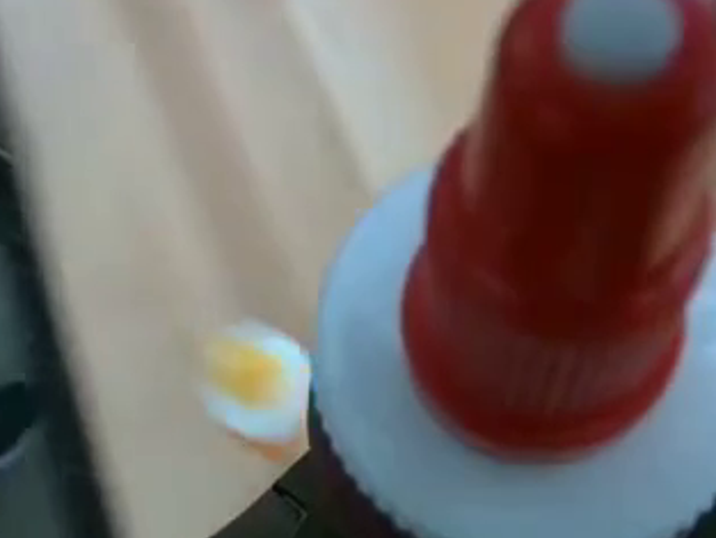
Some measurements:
Query: Say the depth of the red bottle near 547,287. (in millimeters)
Result: Estimated at 47 mm.
Query: Tell me the distance between the camera and pixel 44,239. (in millimeters)
Result: The depth is 335 mm.
Query: Find the depth of pixel 424,152. (in millimeters)
Result: Its depth is about 306 mm.
Query: At what distance from the camera does pixel 410,104 appear? (in millimeters)
Result: The depth is 315 mm.
Query: Pixel 193,337 — depth? (in millimeters)
Result: That's 302 mm.
Query: Need depth of pixel 154,124 from the camera. (in millimeters)
Result: 343 mm.
Query: please estimate depth for pixel 40,406
(in millimeters)
Result: Close to 307 mm.
